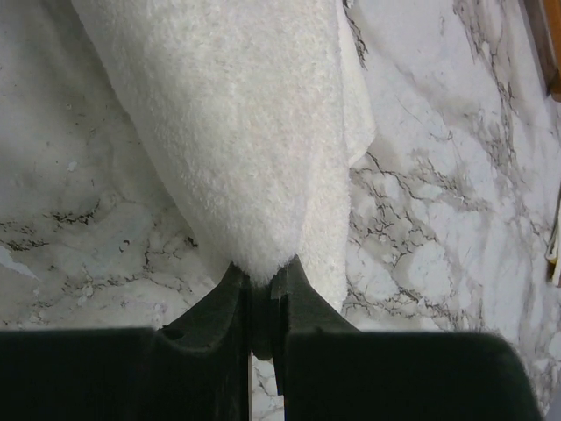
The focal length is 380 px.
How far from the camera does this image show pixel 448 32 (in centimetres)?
27.2

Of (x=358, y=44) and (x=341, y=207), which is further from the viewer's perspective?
(x=358, y=44)

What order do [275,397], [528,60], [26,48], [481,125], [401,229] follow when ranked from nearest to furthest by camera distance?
[275,397]
[26,48]
[401,229]
[481,125]
[528,60]

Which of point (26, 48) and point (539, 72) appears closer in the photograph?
point (26, 48)

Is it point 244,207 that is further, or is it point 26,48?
point 26,48

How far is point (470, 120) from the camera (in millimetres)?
304

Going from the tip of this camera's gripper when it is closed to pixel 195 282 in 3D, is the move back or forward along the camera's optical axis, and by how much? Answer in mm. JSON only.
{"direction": "forward", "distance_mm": 46}

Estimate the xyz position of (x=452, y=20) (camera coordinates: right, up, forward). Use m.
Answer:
(0.125, 0.138, 0.273)

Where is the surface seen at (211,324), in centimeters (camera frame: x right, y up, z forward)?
(-1.4, -2.4, 7.9)

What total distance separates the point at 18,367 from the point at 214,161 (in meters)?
0.082

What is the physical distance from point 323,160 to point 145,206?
0.299ft

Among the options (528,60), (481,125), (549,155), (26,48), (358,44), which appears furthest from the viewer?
(549,155)

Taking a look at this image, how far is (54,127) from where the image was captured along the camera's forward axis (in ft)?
0.497

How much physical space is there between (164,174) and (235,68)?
0.040 meters

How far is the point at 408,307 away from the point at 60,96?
26.8 cm

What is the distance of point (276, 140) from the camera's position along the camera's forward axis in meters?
0.114

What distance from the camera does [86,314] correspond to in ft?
0.554

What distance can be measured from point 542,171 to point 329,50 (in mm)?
368

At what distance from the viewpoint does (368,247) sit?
0.261m

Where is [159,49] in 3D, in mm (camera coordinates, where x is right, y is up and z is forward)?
(-32, 43, 101)

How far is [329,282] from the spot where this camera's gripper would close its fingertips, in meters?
0.025

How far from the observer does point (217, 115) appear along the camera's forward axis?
10.6 centimetres

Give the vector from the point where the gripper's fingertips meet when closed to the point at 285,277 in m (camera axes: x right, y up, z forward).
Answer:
(0.006, 0.000, -0.037)

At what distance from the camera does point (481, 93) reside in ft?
1.003

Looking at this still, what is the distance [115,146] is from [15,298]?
0.241ft

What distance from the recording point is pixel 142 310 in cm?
18.2

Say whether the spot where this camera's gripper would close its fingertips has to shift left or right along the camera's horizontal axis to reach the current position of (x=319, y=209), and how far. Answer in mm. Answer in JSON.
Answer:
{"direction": "right", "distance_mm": 18}
